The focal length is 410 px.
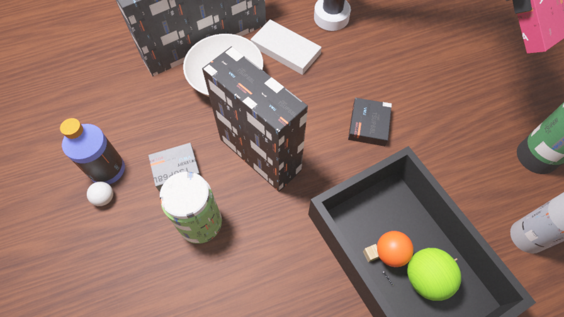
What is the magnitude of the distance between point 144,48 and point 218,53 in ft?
0.506

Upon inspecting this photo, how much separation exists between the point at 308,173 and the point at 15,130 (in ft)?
1.914

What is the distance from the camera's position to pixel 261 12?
35.54 inches

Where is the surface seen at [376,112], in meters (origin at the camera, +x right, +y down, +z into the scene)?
(0.184, -0.091, 0.808)

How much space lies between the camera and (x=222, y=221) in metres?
0.732

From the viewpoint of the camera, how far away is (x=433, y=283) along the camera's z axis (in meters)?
0.612

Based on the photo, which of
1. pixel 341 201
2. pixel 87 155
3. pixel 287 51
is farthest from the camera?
pixel 287 51

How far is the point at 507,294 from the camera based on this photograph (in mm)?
634

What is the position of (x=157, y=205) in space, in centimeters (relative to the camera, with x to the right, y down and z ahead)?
(-22.6, 8.5, 74.5)

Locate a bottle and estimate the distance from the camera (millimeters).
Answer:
(91, 151), 669 millimeters

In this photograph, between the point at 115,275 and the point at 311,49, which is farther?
the point at 311,49

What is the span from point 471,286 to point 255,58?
58.5 cm

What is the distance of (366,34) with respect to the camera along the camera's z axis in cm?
93.3

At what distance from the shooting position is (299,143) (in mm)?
667

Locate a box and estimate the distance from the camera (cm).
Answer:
(172, 163), 75.6 cm

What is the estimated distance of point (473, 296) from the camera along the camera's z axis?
67.3cm

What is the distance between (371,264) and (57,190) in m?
0.578

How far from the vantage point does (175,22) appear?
31.35 inches

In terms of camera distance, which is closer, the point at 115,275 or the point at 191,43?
the point at 115,275
